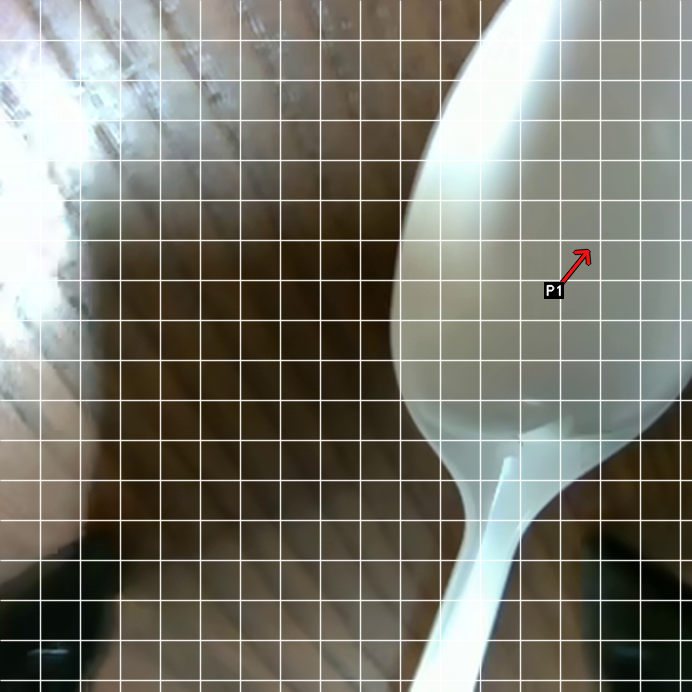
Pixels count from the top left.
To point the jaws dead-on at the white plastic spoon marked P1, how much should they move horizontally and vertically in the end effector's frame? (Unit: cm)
2.8 centimetres right; 5.2 centimetres up.
